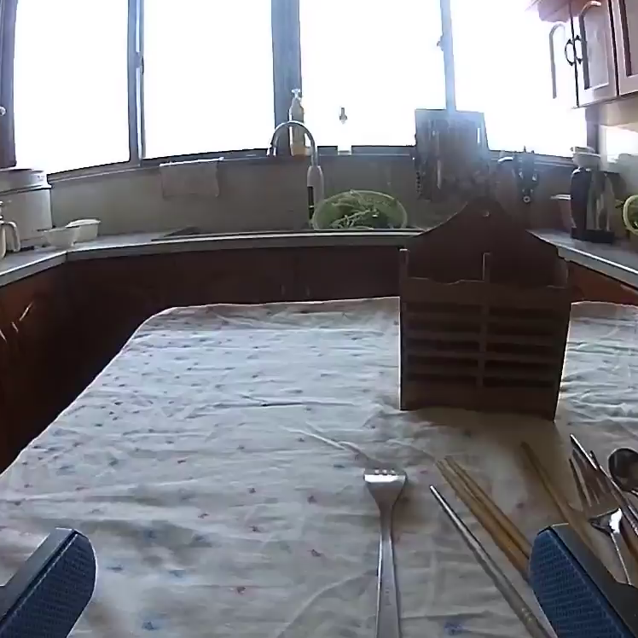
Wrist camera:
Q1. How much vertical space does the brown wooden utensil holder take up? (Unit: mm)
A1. 152

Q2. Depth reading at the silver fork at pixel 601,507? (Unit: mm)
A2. 295

